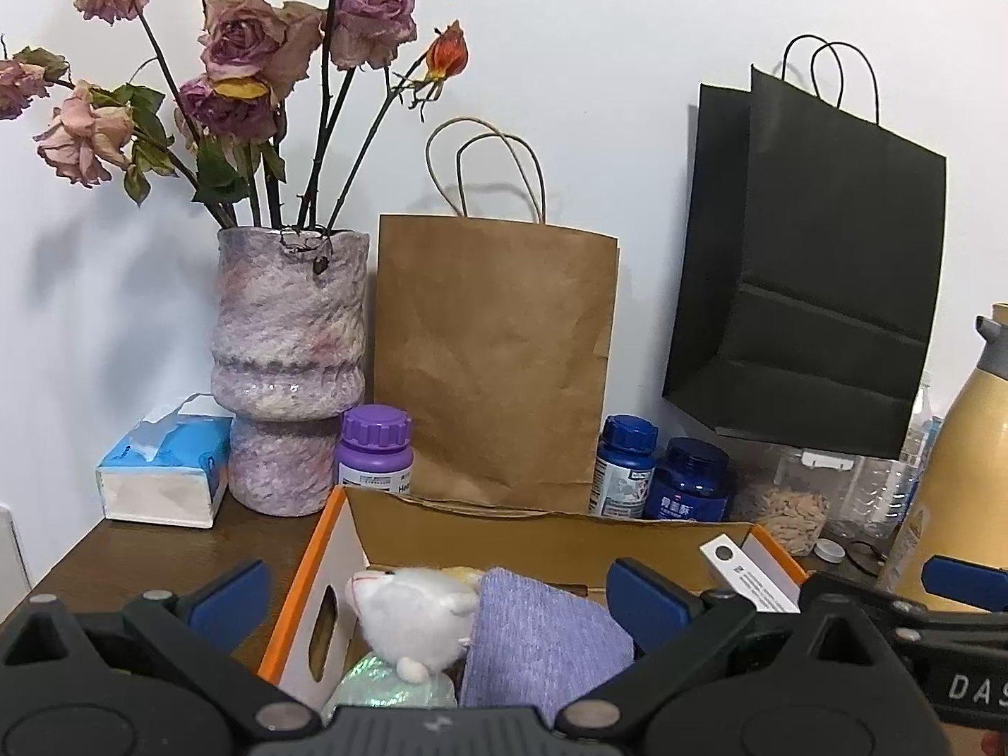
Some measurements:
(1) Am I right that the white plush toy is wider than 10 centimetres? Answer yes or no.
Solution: No.
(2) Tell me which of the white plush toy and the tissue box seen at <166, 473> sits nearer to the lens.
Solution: The white plush toy.
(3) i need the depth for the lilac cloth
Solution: Roughly 24.2 centimetres.
